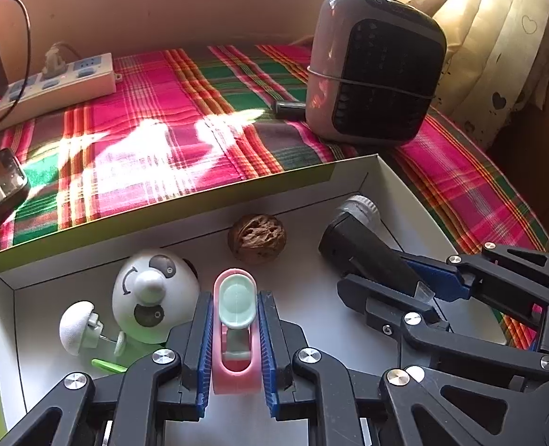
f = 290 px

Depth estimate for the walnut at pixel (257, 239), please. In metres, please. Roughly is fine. 0.14
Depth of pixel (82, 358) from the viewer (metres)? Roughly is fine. 0.10
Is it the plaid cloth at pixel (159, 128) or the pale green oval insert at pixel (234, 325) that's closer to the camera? pale green oval insert
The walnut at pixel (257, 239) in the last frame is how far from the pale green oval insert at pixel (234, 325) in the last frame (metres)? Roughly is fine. 0.05
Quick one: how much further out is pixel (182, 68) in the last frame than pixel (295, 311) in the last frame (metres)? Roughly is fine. 0.16
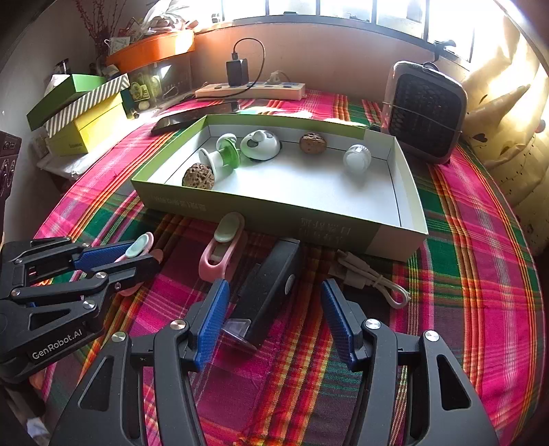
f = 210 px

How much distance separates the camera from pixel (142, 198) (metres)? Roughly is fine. 0.17
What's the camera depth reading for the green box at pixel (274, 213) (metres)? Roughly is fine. 0.14
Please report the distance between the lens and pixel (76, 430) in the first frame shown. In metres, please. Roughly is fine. 0.04
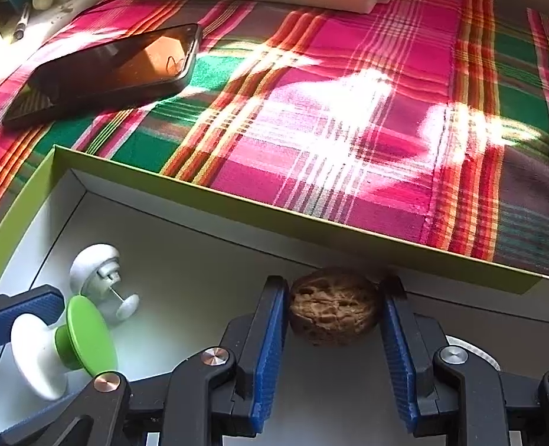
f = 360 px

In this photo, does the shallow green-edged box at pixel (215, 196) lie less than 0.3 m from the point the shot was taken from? yes
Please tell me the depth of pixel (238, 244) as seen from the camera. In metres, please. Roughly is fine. 0.15
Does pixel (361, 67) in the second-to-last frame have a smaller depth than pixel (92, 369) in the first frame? no
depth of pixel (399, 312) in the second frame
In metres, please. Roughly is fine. 0.12
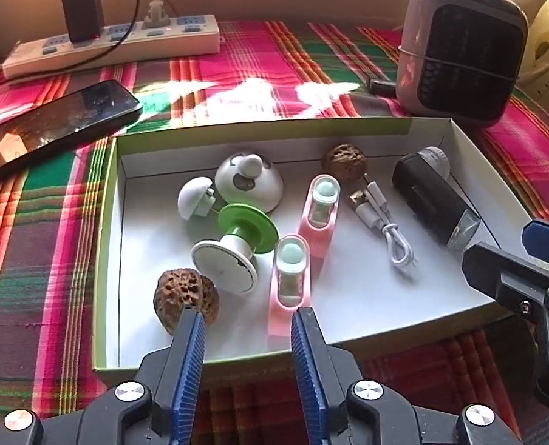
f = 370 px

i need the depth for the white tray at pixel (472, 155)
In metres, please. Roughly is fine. 0.24
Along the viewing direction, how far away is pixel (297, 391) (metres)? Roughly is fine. 0.15
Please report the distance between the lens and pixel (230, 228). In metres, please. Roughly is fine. 0.18
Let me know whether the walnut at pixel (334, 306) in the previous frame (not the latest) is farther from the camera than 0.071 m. yes
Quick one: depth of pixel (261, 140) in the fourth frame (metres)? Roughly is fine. 0.23
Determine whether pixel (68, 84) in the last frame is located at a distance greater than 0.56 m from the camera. no
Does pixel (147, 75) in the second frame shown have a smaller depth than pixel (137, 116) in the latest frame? no
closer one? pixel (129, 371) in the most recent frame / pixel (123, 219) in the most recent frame pixel (129, 371) in the most recent frame
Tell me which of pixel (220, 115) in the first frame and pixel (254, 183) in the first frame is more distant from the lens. pixel (220, 115) in the first frame
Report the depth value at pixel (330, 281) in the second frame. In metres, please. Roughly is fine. 0.11
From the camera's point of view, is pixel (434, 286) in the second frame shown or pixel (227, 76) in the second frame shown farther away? pixel (227, 76) in the second frame shown
